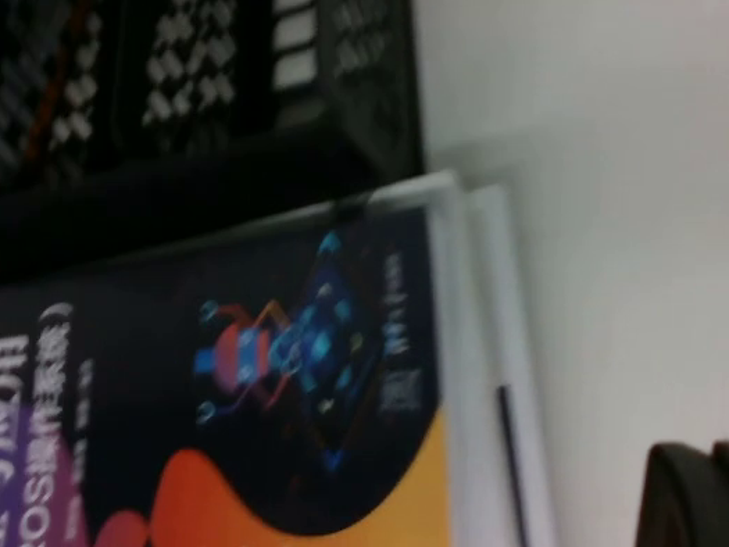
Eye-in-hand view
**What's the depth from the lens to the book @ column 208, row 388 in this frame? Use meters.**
~0.307 m

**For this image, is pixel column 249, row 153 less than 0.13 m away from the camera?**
nope

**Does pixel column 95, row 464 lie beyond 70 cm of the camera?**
nope

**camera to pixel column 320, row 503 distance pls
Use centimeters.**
~27.5 cm

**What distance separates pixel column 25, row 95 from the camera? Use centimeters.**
~41.8 cm

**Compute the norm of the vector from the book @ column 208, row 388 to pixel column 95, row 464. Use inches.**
~2.1 in

